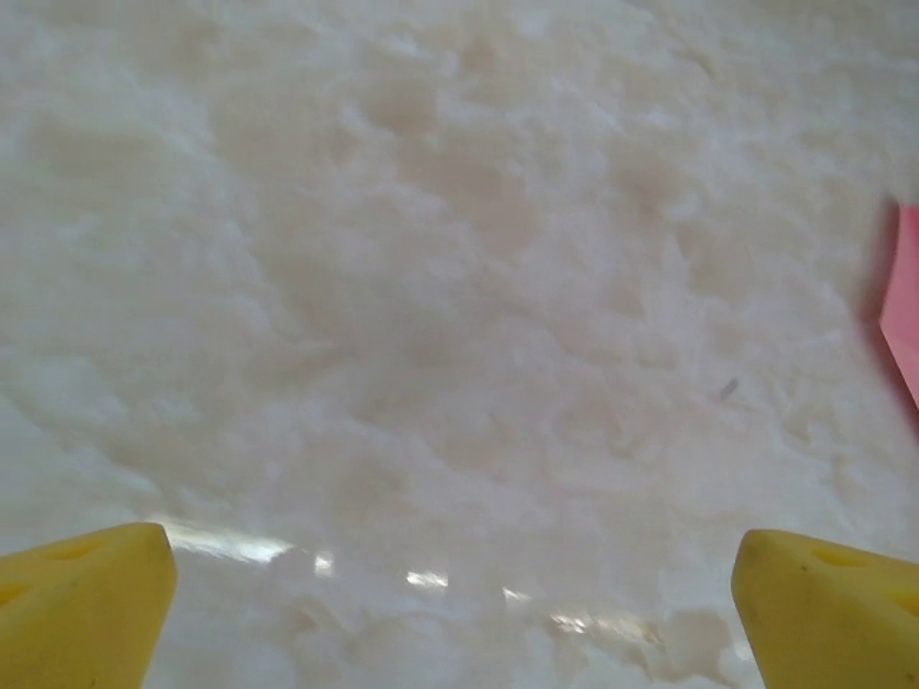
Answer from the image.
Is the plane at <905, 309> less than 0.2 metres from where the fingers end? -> No
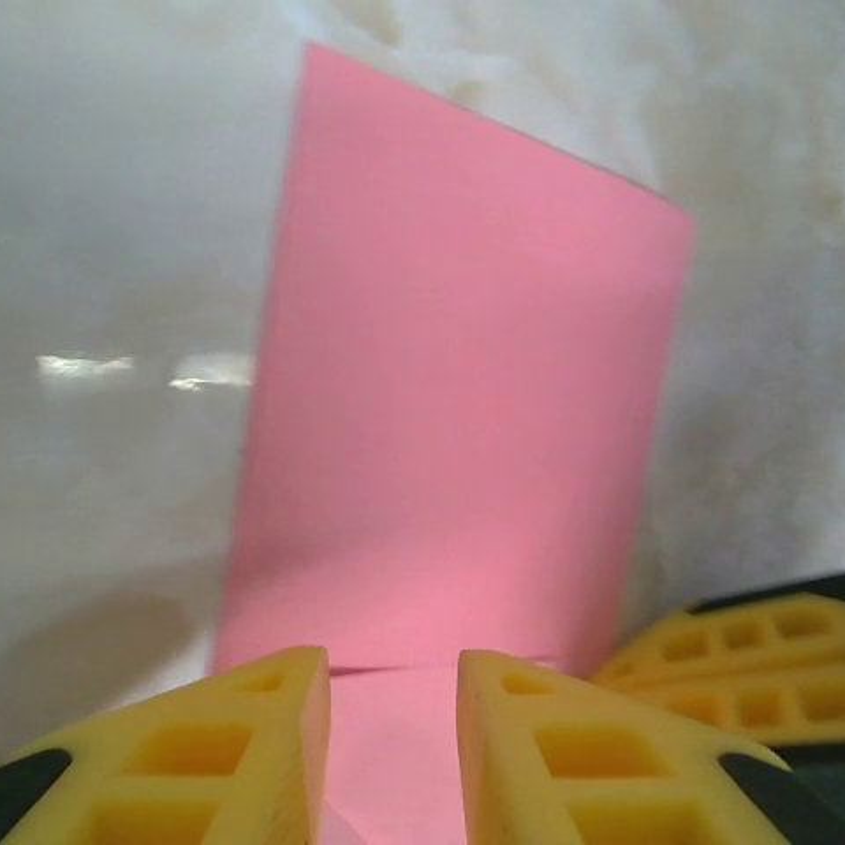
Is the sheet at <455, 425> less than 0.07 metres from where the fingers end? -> Yes
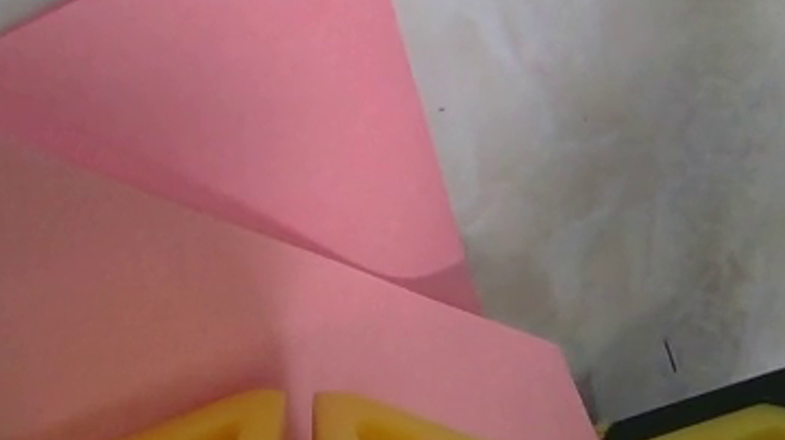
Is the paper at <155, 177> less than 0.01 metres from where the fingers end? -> No
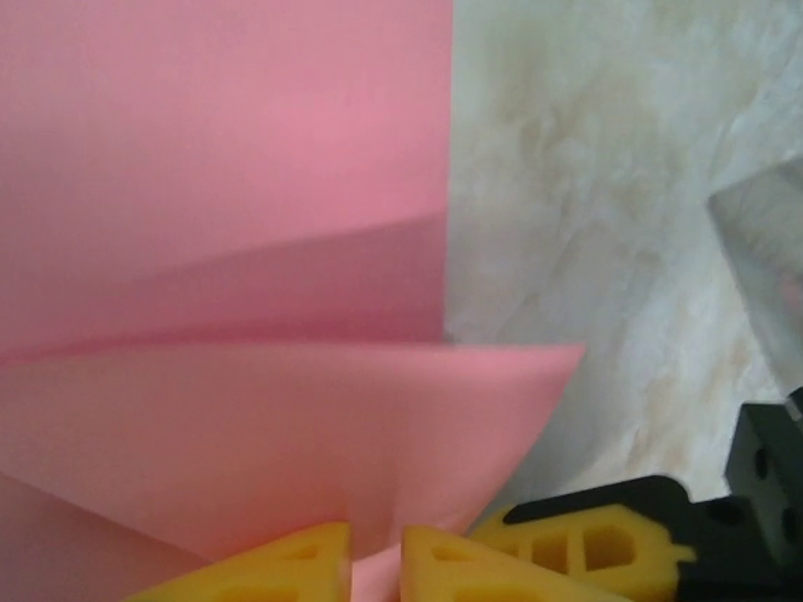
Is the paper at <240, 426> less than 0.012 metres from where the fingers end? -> No
